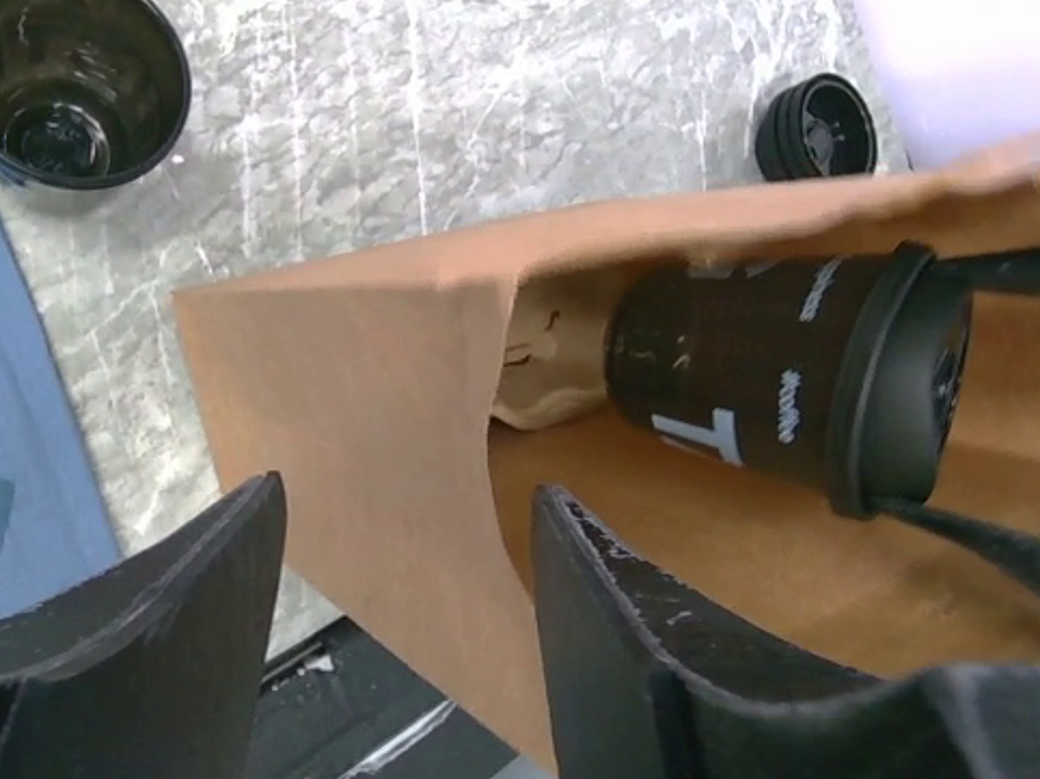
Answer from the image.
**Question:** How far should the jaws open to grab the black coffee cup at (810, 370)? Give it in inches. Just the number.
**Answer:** 2.8

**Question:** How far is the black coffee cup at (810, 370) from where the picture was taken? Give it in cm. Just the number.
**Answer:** 24.7

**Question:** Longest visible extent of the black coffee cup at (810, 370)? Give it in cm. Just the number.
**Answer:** 11.6

